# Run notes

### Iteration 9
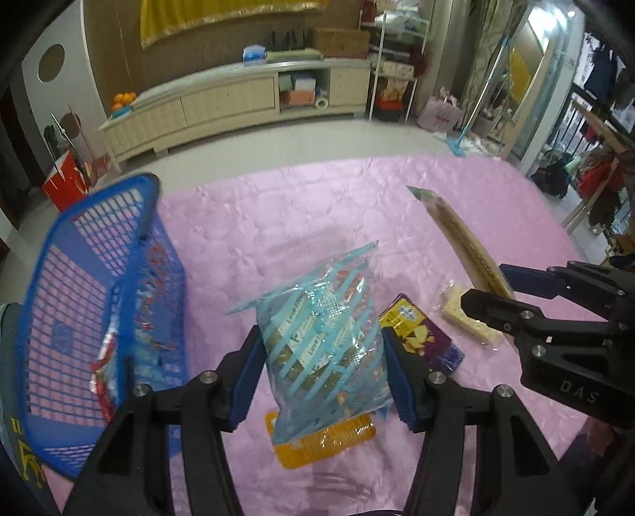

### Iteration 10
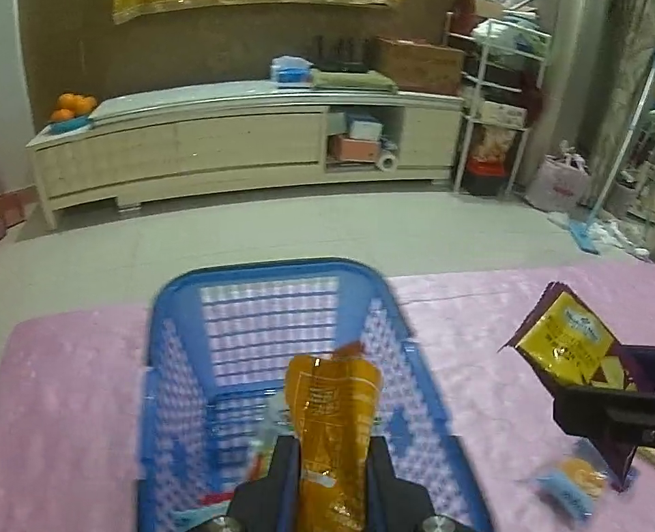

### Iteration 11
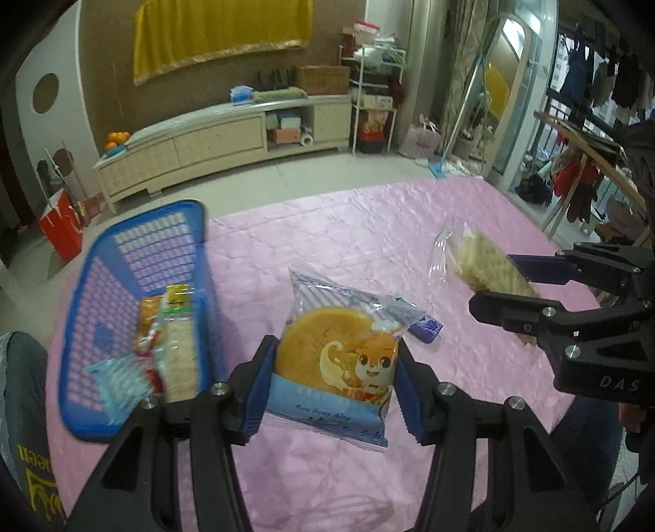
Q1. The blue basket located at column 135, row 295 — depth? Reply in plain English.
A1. The range from the camera to the blue basket located at column 135, row 295 is 11.4 inches.

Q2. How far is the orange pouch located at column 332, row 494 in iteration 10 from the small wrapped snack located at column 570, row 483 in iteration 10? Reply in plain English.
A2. Taking depth into account, the orange pouch located at column 332, row 494 in iteration 10 and the small wrapped snack located at column 570, row 483 in iteration 10 are 11.9 inches apart.

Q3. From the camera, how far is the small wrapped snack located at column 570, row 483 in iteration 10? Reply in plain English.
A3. The picture puts the small wrapped snack located at column 570, row 483 in iteration 10 at a depth of 11.0 inches.

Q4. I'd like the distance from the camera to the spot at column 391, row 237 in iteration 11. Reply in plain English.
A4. The range from the camera to the spot at column 391, row 237 in iteration 11 is 16.5 inches.

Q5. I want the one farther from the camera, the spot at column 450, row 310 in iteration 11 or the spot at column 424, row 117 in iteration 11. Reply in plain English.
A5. From the camera's viewpoint, the farther of the spot at column 450, row 310 in iteration 11 and the spot at column 424, row 117 in iteration 11 is the spot at column 424, row 117 in iteration 11.

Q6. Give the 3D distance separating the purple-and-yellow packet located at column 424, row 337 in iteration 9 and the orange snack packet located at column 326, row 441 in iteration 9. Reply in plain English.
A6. The distance from the purple-and-yellow packet located at column 424, row 337 in iteration 9 to the orange snack packet located at column 326, row 441 in iteration 9 is 5.0 inches.

